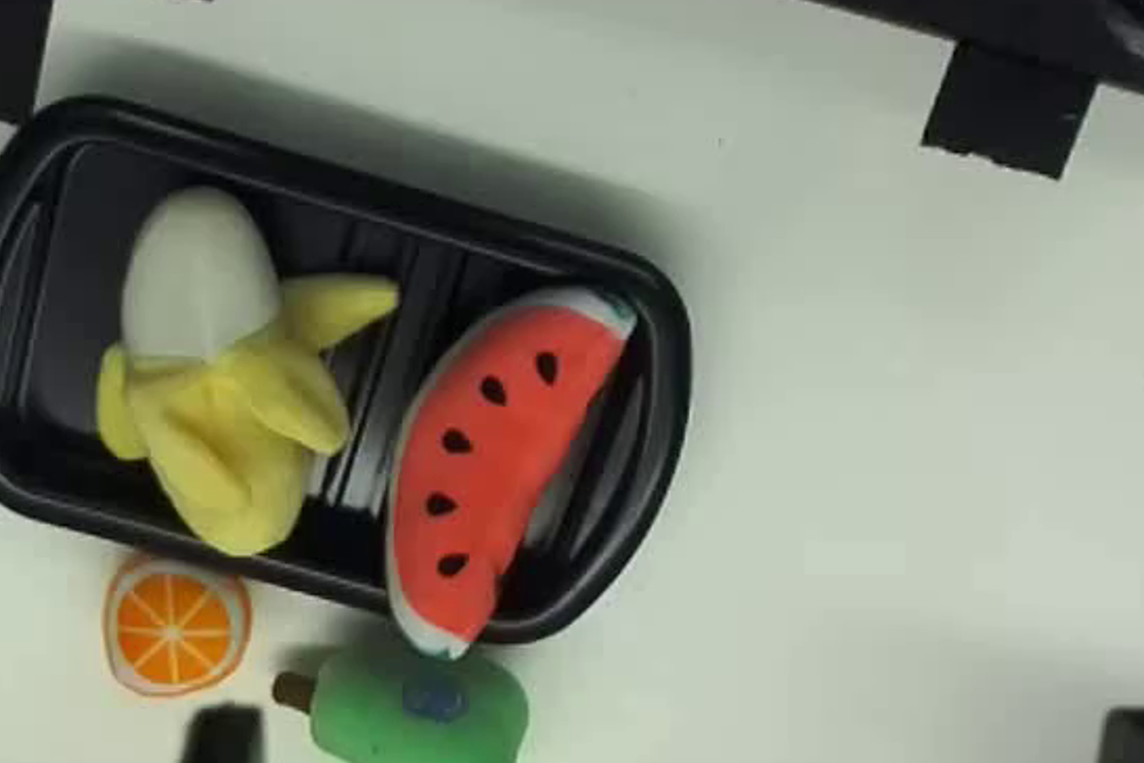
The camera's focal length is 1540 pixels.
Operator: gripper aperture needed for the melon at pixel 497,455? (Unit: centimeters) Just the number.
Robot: 5.5
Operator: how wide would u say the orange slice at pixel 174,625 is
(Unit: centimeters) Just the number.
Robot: 5.6
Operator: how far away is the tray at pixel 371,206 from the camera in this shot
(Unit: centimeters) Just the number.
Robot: 51.0
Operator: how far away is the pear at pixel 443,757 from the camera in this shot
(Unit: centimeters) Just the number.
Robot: 55.8
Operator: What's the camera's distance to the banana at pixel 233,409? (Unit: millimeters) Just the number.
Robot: 512
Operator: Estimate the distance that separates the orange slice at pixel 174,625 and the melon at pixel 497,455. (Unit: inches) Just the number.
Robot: 5.3
